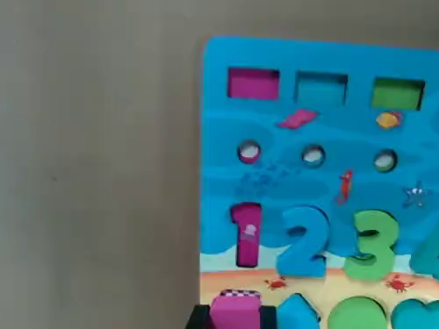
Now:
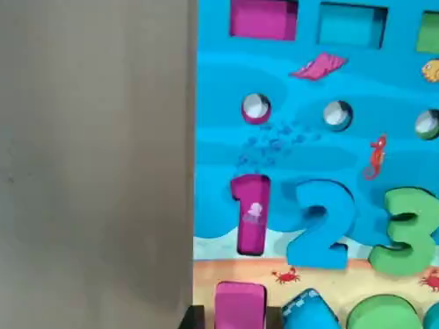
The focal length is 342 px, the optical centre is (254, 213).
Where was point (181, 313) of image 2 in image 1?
[188, 316]
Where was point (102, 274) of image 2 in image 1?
[123, 286]
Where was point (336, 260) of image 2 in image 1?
[317, 269]
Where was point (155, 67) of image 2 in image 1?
[169, 120]
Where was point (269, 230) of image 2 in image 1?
[261, 246]
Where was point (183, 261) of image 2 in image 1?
[192, 273]
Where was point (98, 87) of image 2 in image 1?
[123, 135]
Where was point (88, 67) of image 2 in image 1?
[115, 121]
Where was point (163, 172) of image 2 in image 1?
[175, 201]
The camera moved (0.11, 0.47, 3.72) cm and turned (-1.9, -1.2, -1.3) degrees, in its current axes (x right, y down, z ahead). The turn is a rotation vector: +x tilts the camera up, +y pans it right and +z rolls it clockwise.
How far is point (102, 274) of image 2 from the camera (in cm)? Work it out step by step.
In image 1: (123, 286)
Lens distortion: small
With the camera's turn undone = (123, 286) rotated by (1.9, 1.2, 1.3) degrees = (130, 271)
Shift in x = 130 - 102 = 28 px
Pixels from centre = 130 - 254 = -124 px
Depth = (focal length * move right - pixels from centre * move ahead) / shift = (342 * 0.11 - (-124) * 3.72) / 28 = (37.62 - (-461.28)) / 28 = 498.9 / 28 = 17.8 cm
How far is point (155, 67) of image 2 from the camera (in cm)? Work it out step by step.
In image 1: (169, 120)
Lens distortion: small
With the camera's turn undone = (169, 120) rotated by (1.9, 1.2, 1.3) degrees = (178, 106)
Shift in y = 106 - 67 = 39 px
Pixels from centre = 106 - 213 = -107 px
Depth = (focal length * move down - pixels from centre * move ahead) / shift = (342 * 0.47 - (-107) * 3.72) / 39 = (160.74 - (-398.04)) / 39 = 558.78 / 39 = 14.3 cm
